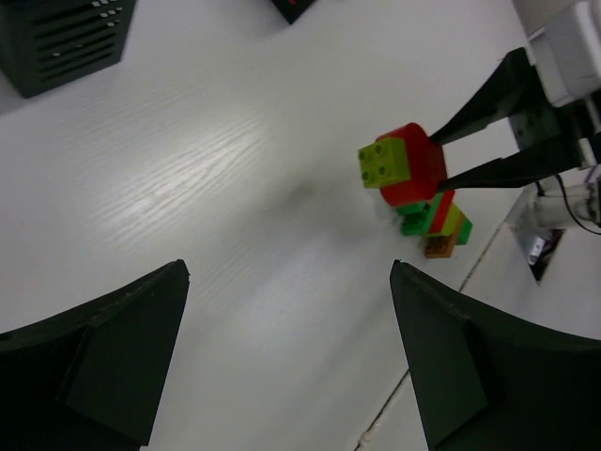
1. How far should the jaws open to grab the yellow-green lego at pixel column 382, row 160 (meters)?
0.035 m.
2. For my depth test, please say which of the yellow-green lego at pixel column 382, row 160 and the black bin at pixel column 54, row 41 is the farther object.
The yellow-green lego.
